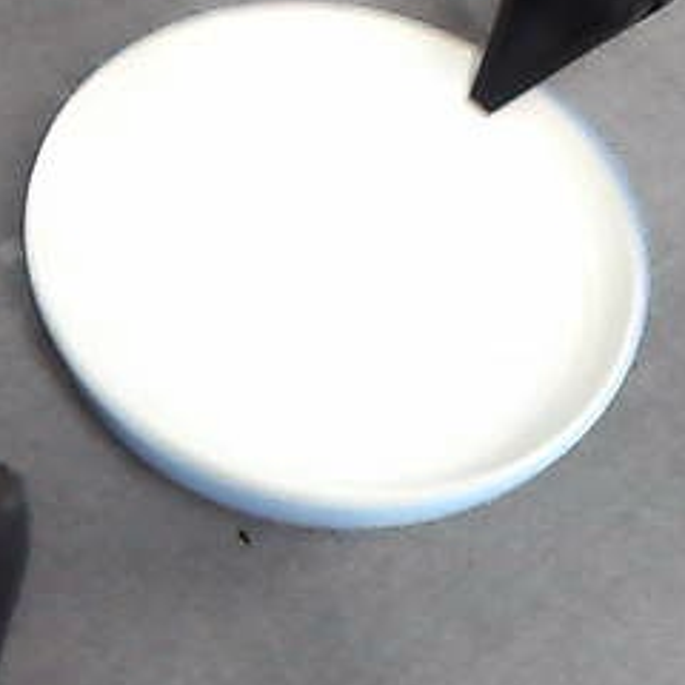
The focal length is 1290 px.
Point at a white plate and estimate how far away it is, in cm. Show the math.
Position in the image: (318, 258)
Opposite edges: (27, 266), (649, 266)
Span in the image = 649 − 27 = 622 px
Physical span ≈ 22.0 cm
Distance = focal length × physical span / span in the image = 1290 × 22.0 / 622 = 45.6 cm
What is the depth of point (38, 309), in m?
0.449
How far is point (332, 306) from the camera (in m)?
0.453
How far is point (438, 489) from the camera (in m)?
0.415
